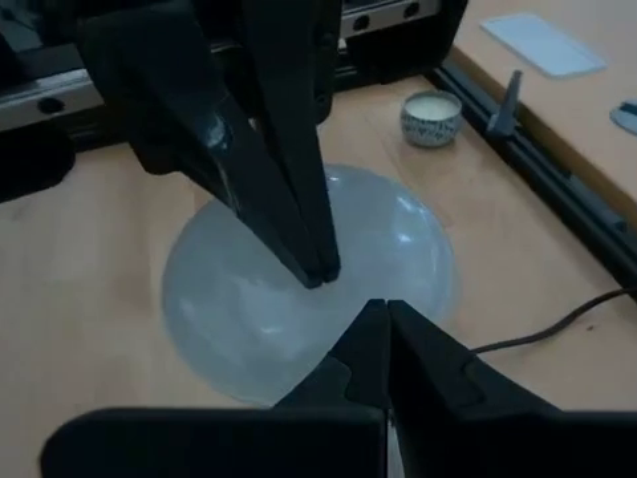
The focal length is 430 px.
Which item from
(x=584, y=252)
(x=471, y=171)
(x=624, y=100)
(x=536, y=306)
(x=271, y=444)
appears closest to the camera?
(x=271, y=444)

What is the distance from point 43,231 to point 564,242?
456 mm

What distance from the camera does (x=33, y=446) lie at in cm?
27.6

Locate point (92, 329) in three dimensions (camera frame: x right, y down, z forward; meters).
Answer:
(-0.168, 0.068, 0.329)

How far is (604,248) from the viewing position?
0.32 m

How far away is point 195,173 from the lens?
142mm

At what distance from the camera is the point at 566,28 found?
22.69 inches

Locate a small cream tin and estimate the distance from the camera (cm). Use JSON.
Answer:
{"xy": [431, 117], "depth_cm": 41.1}

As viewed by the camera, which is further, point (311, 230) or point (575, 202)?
point (575, 202)

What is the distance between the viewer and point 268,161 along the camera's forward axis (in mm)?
114

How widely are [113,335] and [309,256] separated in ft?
0.87

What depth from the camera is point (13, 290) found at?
1.192 ft

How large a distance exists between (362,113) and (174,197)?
0.726 feet

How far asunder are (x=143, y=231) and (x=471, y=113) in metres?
0.34

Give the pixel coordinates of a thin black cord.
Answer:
(573, 316)

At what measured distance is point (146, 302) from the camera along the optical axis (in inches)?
13.46

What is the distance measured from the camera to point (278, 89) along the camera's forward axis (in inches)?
4.52

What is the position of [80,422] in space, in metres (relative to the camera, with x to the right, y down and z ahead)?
(-0.020, 0.015, 0.037)

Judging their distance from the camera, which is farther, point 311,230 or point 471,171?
point 471,171
